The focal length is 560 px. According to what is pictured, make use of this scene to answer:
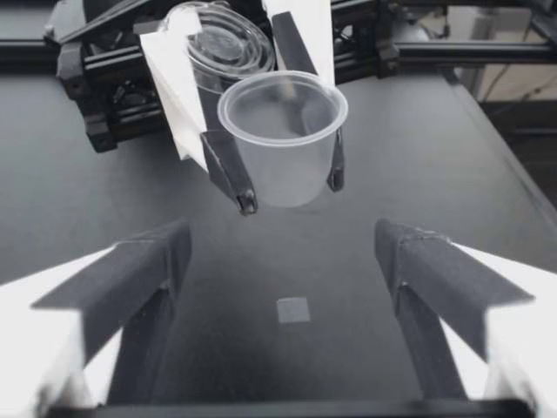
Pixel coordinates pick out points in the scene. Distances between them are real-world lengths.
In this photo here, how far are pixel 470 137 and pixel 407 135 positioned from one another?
0.180 ft

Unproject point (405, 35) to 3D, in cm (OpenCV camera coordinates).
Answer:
(12.5, -19.5, 63.4)

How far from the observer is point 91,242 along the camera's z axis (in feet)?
1.176

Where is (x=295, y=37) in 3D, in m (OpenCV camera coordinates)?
(0.000, -0.064, 0.210)

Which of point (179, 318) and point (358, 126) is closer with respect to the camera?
point (179, 318)

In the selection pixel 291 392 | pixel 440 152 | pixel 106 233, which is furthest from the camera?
pixel 440 152

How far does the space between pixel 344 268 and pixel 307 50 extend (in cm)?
17.8

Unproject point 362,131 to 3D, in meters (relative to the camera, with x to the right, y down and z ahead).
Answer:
(0.057, -0.064, 0.474)

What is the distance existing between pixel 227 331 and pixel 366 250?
0.359ft

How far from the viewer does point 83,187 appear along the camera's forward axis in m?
0.398

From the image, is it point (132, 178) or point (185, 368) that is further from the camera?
point (132, 178)

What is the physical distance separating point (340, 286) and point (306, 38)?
6.94 inches

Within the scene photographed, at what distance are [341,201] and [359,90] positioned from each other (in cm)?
16.5

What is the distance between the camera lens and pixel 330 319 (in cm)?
32.4

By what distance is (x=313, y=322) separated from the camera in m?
0.321

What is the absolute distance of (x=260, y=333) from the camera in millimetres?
314

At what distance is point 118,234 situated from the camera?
0.365 metres

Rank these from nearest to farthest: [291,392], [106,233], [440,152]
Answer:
[291,392], [106,233], [440,152]

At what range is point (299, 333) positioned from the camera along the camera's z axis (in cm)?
31.5

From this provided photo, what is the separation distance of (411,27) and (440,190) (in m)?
0.311

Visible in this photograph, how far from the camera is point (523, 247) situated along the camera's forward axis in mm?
378

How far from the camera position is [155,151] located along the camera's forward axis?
43.6 centimetres

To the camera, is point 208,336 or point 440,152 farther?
point 440,152
